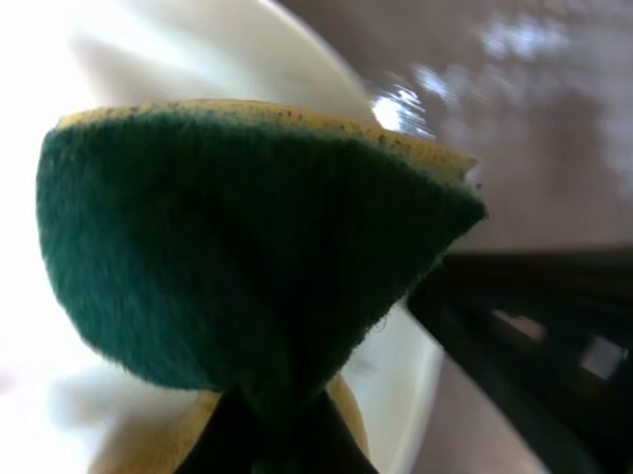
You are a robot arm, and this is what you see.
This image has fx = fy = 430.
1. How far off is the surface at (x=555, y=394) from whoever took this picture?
It's 10 cm away.
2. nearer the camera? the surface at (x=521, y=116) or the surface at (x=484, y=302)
The surface at (x=484, y=302) is closer.
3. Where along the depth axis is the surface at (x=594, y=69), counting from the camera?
Estimated at 18 cm.
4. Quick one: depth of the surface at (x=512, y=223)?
17 cm or so.
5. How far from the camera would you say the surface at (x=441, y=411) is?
It's about 18 cm away.
